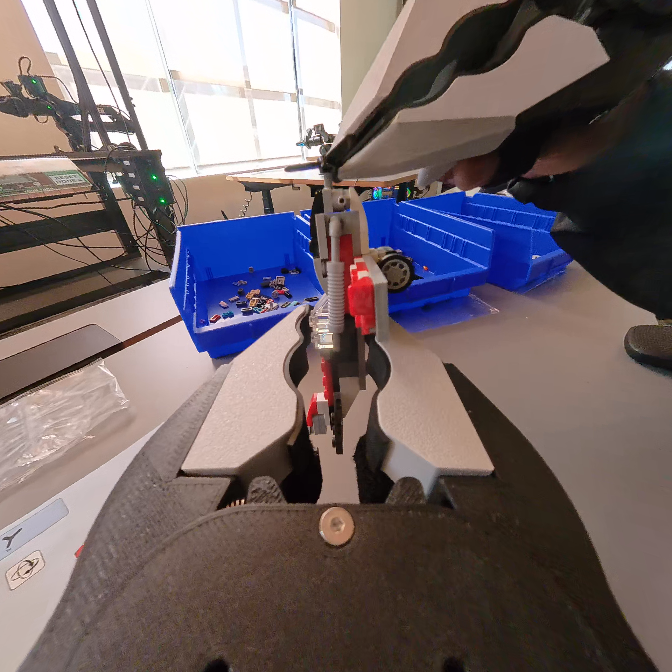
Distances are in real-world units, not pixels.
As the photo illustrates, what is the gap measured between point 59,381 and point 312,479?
31.6 centimetres

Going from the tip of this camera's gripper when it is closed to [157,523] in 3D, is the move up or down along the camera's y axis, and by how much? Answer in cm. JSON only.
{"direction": "down", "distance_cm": 5.2}

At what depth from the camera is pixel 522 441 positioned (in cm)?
6.9

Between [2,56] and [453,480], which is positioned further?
[2,56]

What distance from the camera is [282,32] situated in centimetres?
285.9

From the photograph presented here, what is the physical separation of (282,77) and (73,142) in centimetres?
261.0

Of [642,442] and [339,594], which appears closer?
[339,594]

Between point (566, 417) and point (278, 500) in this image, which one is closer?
point (278, 500)

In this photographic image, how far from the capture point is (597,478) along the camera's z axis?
21.8cm

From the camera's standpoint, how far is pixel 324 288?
126 mm

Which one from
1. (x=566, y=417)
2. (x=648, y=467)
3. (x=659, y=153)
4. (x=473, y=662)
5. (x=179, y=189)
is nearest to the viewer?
(x=473, y=662)

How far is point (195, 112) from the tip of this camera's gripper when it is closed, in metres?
3.224

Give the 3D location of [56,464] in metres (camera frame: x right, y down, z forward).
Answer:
(-0.240, 0.110, 0.241)

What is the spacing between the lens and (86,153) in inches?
50.10

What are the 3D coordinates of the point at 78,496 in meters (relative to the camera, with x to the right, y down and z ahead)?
(-0.199, 0.124, 0.218)

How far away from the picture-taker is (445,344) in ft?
1.182

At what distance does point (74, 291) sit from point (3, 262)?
46.2 cm

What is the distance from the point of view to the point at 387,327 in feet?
0.334

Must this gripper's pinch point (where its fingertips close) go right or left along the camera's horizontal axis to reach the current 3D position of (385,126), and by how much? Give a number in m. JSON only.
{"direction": "right", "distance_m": 0.017}

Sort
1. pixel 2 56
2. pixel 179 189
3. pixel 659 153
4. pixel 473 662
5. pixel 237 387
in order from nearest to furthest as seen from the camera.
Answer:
pixel 473 662 → pixel 237 387 → pixel 659 153 → pixel 2 56 → pixel 179 189

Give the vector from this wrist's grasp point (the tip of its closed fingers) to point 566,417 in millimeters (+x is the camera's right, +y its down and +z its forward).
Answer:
(216, 92, 112)

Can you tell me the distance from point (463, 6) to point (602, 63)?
0.053m

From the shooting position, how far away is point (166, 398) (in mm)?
301

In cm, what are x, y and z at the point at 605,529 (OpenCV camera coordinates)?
(18.2, 13.0, 19.0)

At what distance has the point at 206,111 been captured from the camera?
2.514 m

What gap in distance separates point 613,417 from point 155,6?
11.127ft

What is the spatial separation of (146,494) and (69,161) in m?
1.528
